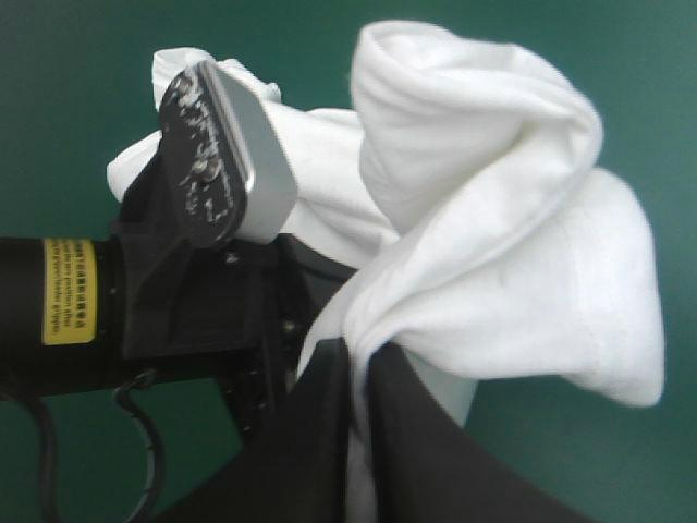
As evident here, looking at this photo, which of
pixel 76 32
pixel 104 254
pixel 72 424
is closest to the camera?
pixel 104 254

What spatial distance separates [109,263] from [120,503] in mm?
283

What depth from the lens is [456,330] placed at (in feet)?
0.36

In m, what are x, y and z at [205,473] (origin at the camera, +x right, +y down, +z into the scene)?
(-0.091, 0.152, 0.347)

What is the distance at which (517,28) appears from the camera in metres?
0.28

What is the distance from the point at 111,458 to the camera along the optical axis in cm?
39.6

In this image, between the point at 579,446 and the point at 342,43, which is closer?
the point at 579,446

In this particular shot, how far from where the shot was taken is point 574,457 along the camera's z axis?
23.9 cm

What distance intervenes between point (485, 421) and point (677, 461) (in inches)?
3.12

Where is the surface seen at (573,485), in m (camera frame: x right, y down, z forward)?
(0.099, 0.109, 0.238)

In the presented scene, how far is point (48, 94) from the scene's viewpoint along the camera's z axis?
51.4 centimetres

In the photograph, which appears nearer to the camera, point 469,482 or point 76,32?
point 469,482

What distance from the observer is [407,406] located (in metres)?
0.09

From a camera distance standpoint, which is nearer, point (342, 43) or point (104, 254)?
point (104, 254)

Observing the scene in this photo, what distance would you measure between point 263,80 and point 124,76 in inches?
6.10

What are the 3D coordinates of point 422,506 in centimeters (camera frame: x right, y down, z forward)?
(0.8, 3.1, 6.1)

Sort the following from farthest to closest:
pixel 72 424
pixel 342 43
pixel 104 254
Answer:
pixel 72 424
pixel 342 43
pixel 104 254

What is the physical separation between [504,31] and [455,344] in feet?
0.73

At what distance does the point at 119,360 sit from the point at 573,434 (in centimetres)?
19.2

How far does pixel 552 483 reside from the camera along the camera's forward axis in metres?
0.24

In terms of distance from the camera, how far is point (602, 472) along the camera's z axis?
0.23m

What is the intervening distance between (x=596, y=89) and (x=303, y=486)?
9.73 inches

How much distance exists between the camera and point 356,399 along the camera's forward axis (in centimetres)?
10.5
